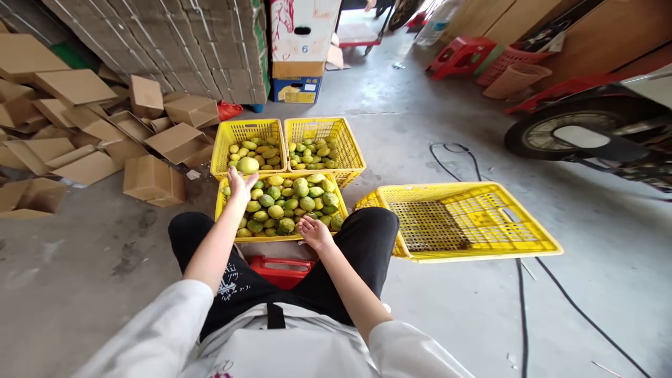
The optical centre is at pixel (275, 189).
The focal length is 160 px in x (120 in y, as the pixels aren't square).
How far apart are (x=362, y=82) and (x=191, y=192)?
1919 mm

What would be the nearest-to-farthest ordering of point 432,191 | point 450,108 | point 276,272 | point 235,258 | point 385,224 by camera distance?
point 385,224 → point 235,258 → point 276,272 → point 432,191 → point 450,108

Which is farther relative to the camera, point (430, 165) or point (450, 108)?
point (450, 108)

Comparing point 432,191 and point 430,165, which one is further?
point 430,165

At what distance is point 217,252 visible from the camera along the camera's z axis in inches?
12.44

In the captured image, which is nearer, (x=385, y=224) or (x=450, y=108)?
(x=385, y=224)

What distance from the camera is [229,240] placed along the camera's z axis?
0.340m

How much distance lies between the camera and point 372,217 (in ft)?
1.285

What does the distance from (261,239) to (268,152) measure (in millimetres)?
611

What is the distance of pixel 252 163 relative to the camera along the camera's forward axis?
0.481 m

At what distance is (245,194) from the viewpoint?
40.2 centimetres

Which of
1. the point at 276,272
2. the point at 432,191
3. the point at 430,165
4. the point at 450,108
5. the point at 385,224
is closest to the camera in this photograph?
the point at 385,224

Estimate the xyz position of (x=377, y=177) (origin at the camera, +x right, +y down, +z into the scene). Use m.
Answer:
(0.604, -0.092, 0.962)

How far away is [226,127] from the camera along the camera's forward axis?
93.8 cm

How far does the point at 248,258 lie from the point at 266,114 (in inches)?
53.22

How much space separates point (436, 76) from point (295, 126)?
1.724 meters

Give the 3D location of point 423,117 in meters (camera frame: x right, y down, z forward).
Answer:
(1.177, -0.759, 1.294)

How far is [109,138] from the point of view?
3.457ft

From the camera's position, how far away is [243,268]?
46.3 centimetres

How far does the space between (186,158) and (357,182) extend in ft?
3.379

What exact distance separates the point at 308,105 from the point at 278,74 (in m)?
0.377

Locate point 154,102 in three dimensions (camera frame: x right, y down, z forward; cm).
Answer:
(-68.7, -65.5, 93.2)

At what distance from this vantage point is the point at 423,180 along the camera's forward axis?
0.968 meters
